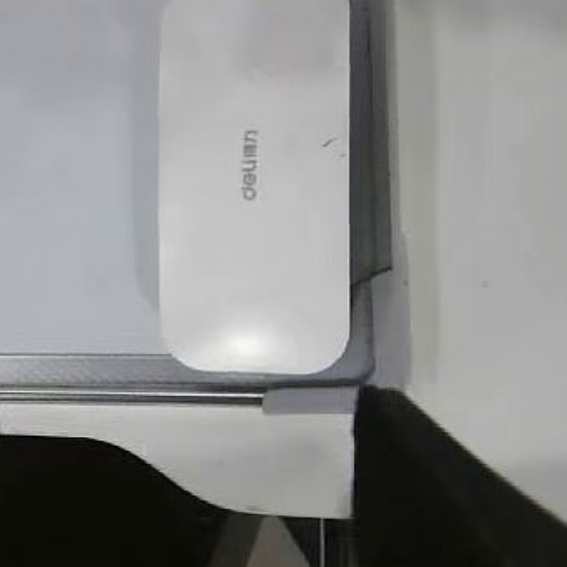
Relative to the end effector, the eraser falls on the right.
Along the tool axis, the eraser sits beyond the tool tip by 5.6 in.
